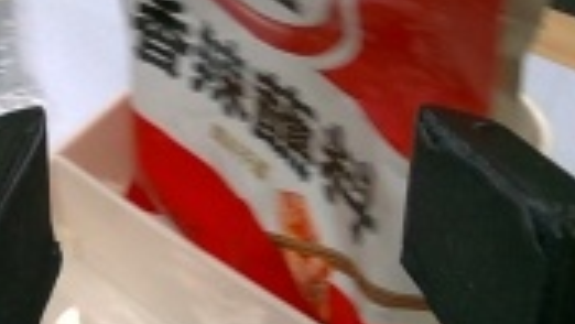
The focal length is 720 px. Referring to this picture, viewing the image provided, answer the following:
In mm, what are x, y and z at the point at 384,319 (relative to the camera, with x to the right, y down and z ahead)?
(24, 41, 198)

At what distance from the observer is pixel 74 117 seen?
33.2 centimetres

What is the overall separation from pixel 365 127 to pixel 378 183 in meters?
0.014

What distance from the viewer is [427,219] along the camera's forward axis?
0.321ft

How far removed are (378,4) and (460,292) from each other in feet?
0.251

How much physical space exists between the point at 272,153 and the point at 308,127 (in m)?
0.021

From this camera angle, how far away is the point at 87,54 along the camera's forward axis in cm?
36.1

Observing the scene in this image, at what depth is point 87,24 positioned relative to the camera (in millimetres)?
376

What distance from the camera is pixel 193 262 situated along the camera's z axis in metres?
0.222

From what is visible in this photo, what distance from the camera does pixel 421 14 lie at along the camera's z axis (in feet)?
0.474

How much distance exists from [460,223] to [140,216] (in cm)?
14.8

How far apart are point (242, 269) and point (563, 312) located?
17.1 cm

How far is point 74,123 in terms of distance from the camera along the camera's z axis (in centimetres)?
33.0

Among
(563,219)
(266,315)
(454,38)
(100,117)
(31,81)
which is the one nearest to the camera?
(563,219)

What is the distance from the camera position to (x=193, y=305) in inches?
9.50

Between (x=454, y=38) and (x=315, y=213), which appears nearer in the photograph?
(x=454, y=38)

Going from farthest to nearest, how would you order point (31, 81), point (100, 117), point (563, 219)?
point (31, 81) > point (100, 117) > point (563, 219)

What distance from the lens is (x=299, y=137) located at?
7.72 inches

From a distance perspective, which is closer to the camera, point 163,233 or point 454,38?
point 454,38

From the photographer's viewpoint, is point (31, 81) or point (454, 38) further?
point (31, 81)

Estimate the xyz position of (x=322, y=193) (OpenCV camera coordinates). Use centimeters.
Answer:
(0.9, 0.8, 19.7)

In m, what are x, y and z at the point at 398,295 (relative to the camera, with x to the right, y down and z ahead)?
(0.027, 0.033, 0.190)
